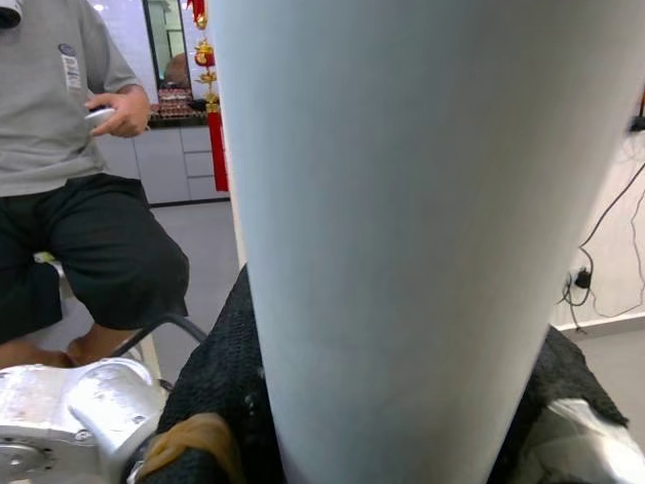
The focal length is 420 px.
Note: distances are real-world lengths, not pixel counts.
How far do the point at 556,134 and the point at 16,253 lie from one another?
41.30 inches

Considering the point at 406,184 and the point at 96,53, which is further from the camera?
the point at 96,53

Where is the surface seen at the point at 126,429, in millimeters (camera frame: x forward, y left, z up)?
(249, 116, -111)

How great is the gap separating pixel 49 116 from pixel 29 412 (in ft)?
2.807

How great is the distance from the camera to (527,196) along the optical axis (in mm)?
46

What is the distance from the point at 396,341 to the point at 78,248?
0.969 meters

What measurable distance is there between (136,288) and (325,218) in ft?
3.020

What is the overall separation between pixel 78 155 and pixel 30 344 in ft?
1.346

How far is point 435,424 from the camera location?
62 mm

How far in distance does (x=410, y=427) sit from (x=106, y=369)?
271 millimetres

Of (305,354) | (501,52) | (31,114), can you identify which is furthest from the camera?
(31,114)

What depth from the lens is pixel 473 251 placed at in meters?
0.048

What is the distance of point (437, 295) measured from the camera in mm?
51

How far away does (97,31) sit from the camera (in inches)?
37.01

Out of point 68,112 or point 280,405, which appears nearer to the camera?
point 280,405

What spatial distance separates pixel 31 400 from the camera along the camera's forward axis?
0.244 meters

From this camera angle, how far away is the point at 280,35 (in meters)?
0.042

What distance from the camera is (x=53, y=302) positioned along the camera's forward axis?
87.9 centimetres

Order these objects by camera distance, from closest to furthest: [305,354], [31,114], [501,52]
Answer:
[501,52] < [305,354] < [31,114]

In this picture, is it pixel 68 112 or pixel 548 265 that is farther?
pixel 68 112

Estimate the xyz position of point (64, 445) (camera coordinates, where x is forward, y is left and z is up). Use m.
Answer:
(0.239, 0.147, -0.116)

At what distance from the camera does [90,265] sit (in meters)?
0.872

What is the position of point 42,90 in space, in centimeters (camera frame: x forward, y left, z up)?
(87.8, 59.2, 32.0)
